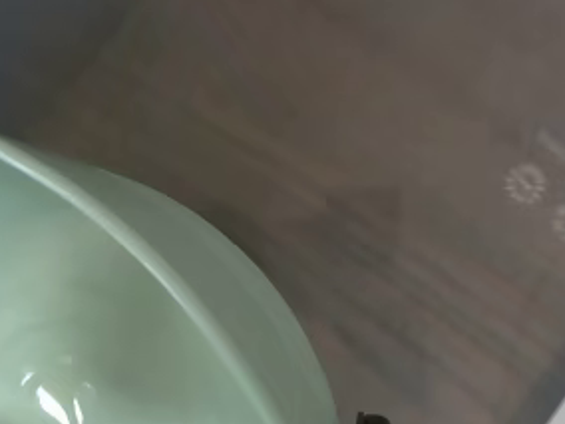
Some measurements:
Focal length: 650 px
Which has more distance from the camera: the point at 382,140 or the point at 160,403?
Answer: the point at 382,140
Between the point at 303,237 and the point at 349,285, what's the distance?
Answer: 16 millimeters
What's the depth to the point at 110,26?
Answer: 166 millimeters
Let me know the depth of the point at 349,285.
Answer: 160 millimeters
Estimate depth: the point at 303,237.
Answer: 161 millimeters
